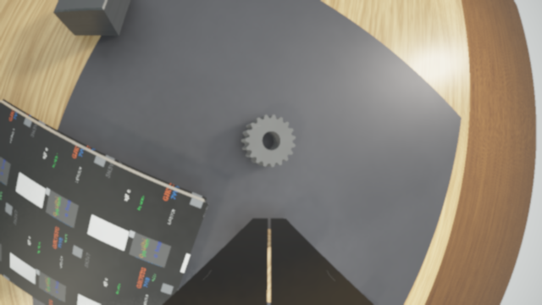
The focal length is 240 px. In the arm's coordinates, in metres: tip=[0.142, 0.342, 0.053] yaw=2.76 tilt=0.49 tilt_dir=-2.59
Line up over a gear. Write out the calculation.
Gear: pixel (278, 137)
Spot straight below the gripper: (233, 187)
Error right in the picture ≈ 0.031 m
Error up in the picture ≈ 0.036 m
Picture right, in the arm's axes = (cos(yaw), sin(yaw)) = (cos(2.76), sin(2.76)) = (-0.928, 0.372)
Picture up, in the arm's axes = (-sin(yaw), cos(yaw)) = (-0.372, -0.928)
Move = error right × picture right + error up × picture up = 0.031 × (-0.928, 0.372) + 0.036 × (-0.372, -0.928) = (-0.042, -0.022) m
Goal = tip + move = (0.142, 0.342) + (-0.042, -0.022) = (0.100, 0.320) m
Distance to move = √((-0.042)² + (-0.022)²) = 0.047 m
Lined up before the move (within 0.02 m)? 0.047 ≥ 0.02, so no
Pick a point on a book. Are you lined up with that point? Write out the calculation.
Book: pixel (87, 220)
Spot straight below the gripper: (233, 187)
Error right in the picture ≈ -0.104 m
Error up in the picture ≈ -0.019 m
Picture right, in the arm's axes = (cos(yaw), sin(yaw)) = (cos(2.76), sin(2.76)) = (-0.928, 0.372)
Picture up, in the arm's axes = (-sin(yaw), cos(yaw)) = (-0.372, -0.928)
Move = error right × picture right + error up × picture up = -0.104 × (-0.928, 0.372) + (-0.019) × (-0.372, -0.928) = (0.104, -0.021) m
Goal = tip + move = (0.142, 0.342) + (0.104, -0.021) = (0.246, 0.321) m
Distance to move = √(0.104² + (-0.021)²) = 0.106 m
Lined up (within 0.02 m)? 0.106 ≥ 0.02, so no
